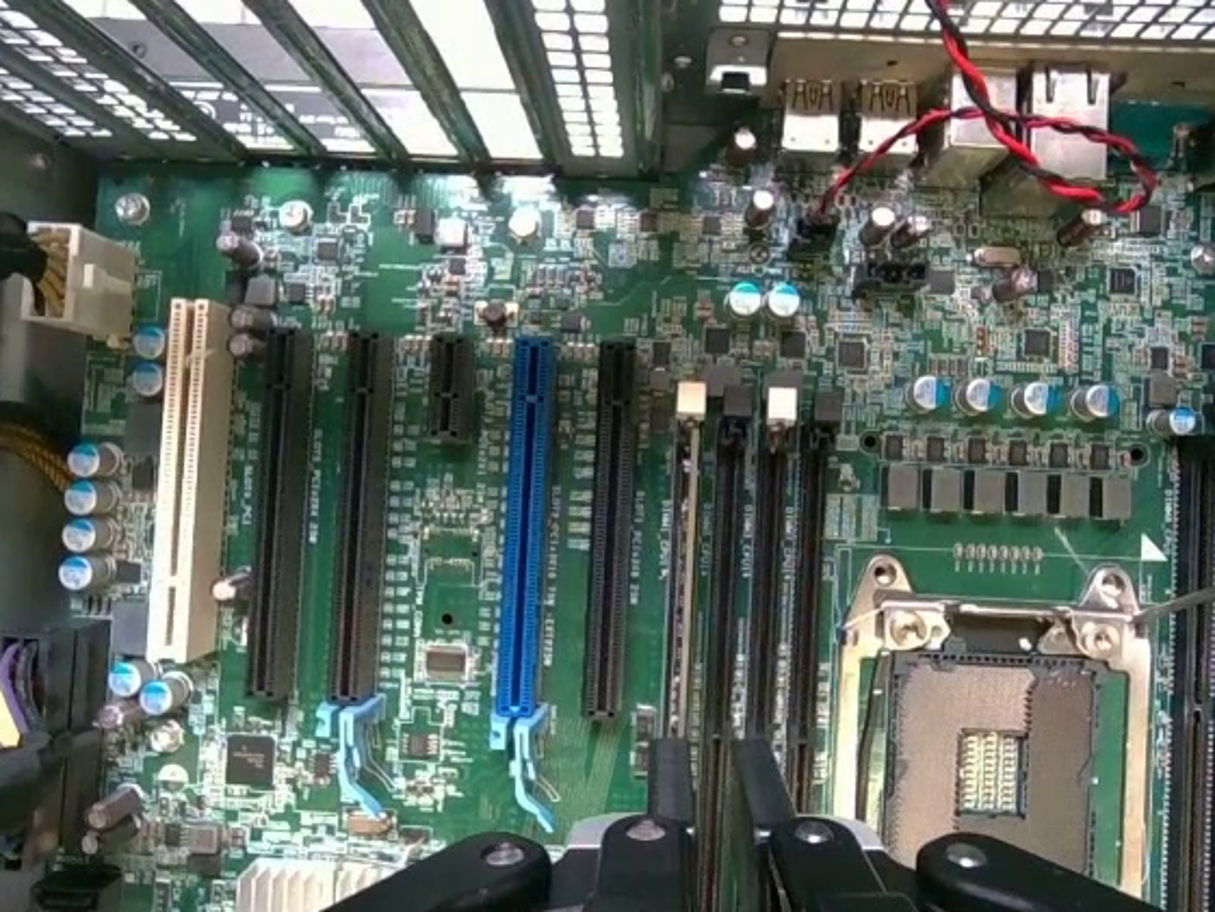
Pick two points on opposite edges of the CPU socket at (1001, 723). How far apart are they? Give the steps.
Actual span ≈ 7.7 cm
Edge pixels: (837, 716), (1148, 731)
Span in pixels = √((1148 - 837)² + (731 - 716)²) = 311 px
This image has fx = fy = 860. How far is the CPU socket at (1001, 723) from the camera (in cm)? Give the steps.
Depth = focal length × actual span / span in pixels = 860 × 7.7 / 311 = 21.3 cm
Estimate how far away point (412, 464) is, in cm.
21.4
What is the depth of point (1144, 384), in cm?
21.1
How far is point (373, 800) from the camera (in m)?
0.199
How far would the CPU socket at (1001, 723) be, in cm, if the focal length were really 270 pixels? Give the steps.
Depth = focal length × actual span / span in pixels = 270 × 7.7 / 311 = 6.7 cm
